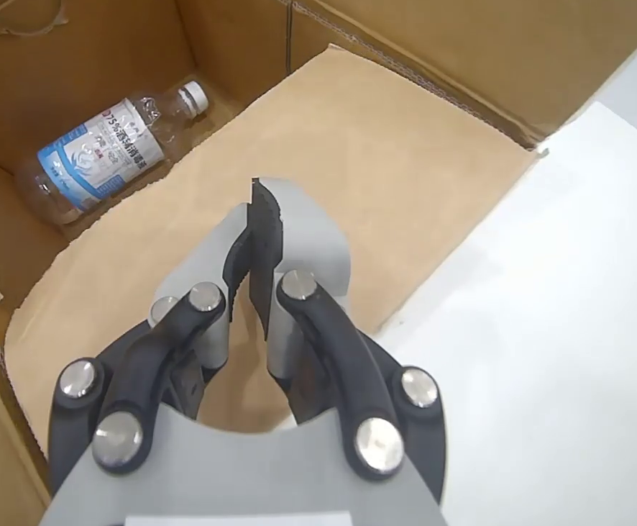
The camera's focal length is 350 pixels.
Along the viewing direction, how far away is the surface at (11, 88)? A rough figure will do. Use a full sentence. The camera sees the surface at (11, 88) at a depth of 8 inches.
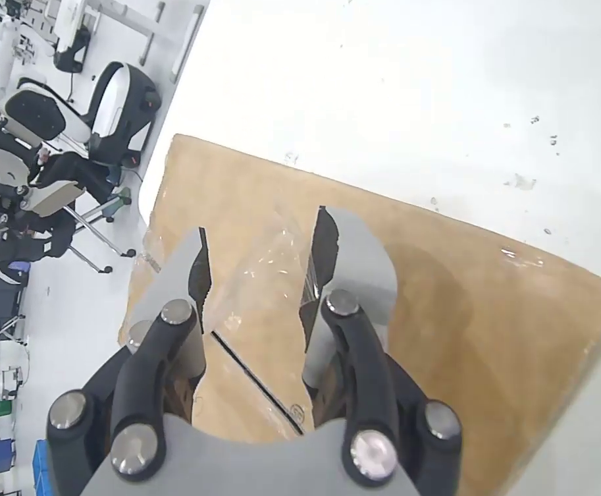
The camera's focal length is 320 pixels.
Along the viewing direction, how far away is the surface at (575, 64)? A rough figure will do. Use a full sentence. The camera sees the surface at (575, 64) at a depth of 9 inches.
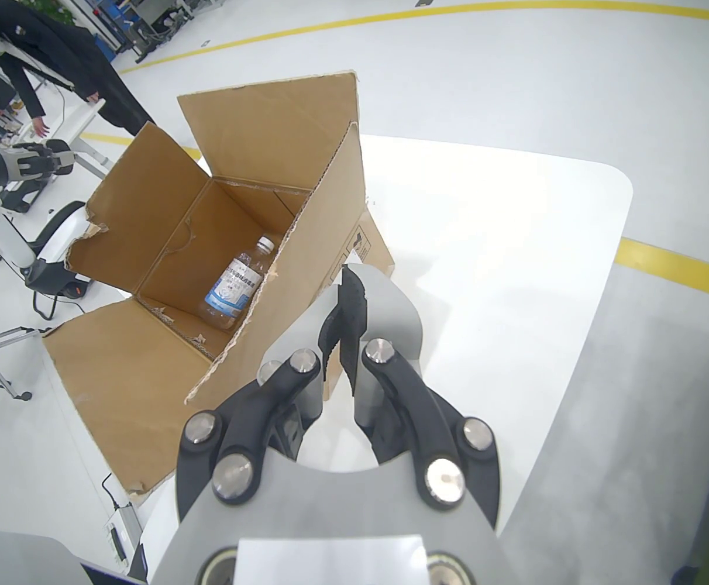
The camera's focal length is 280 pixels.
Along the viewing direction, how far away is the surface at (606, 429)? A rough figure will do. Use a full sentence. The camera sees the surface at (606, 429) at a depth of 30 inches.
